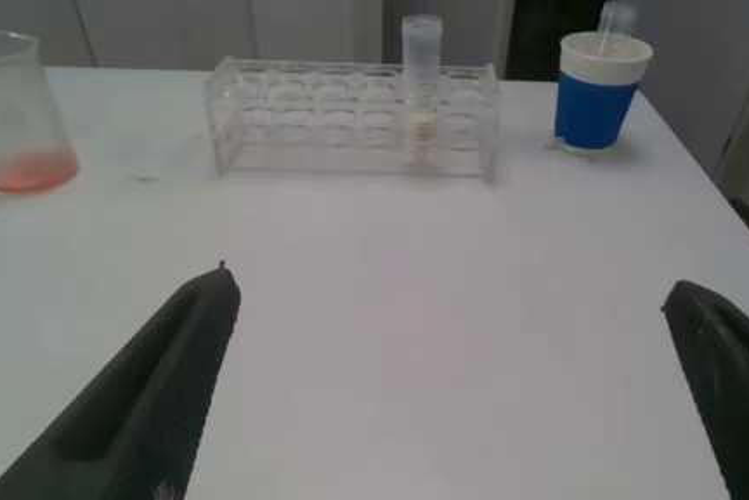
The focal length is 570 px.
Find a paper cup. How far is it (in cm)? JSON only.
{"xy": [600, 80], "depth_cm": 47.5}
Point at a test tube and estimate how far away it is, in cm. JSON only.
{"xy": [418, 32], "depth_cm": 42.9}
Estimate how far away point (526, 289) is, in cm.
37.7
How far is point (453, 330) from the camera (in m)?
0.35
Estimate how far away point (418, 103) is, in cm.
45.6
